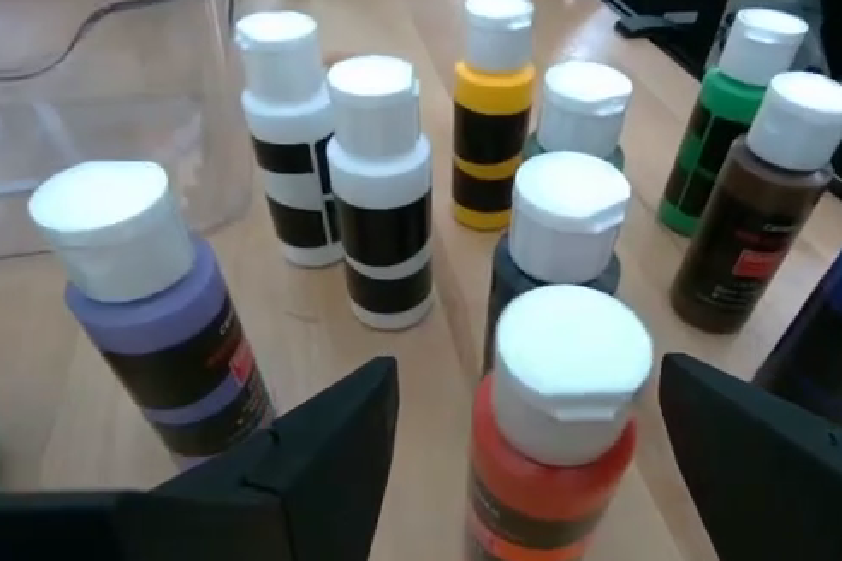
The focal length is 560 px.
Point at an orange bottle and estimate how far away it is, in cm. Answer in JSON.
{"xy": [551, 431], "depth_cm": 9.5}
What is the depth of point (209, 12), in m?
0.203
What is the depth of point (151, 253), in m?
0.122
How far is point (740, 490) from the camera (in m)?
0.080
